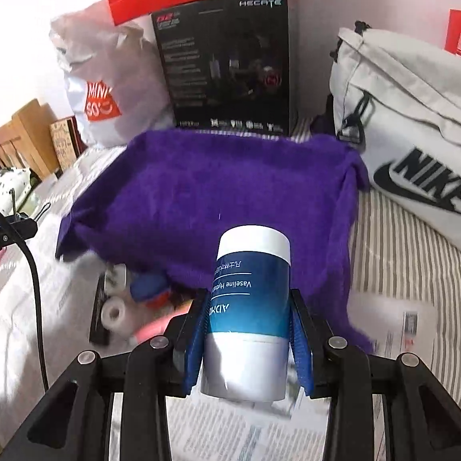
From this photo, how wide is the blue-and-white Vaseline tube? Round it. Tell me briefly.
Answer: Probably around 3 cm.
Which one is farther, camera-wise: the white Nike bag or the blue-and-white Vaseline tube? Tell me briefly.
Answer: The white Nike bag is further.
Judging from the image, how far is the newspaper seen at (x=263, y=441) from the blue-and-white Vaseline tube seen at (x=249, y=309)? Round it. Tell me briefly.
Answer: About 14 cm apart.
How far does the camera sit from the newspaper? Round it. Tell me briefly.
Answer: 14 cm.
